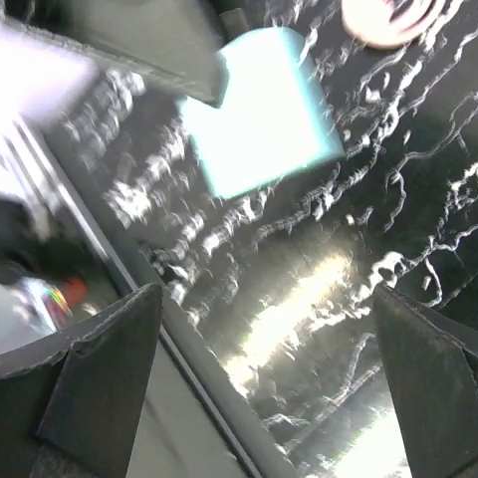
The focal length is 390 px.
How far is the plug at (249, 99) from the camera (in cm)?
12.0
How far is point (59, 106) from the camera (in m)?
0.623
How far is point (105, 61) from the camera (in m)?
0.129
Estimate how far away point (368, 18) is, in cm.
40.5
